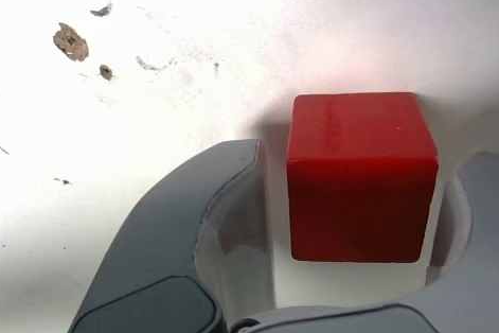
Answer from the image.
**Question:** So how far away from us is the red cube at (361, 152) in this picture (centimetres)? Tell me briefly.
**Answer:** In this image, the depth of the red cube at (361, 152) is roughly 11.1 centimetres.

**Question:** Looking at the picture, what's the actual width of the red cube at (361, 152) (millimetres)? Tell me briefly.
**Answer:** A gripper closing on the red cube at (361, 152) needs an opening of about 39 millimetres.

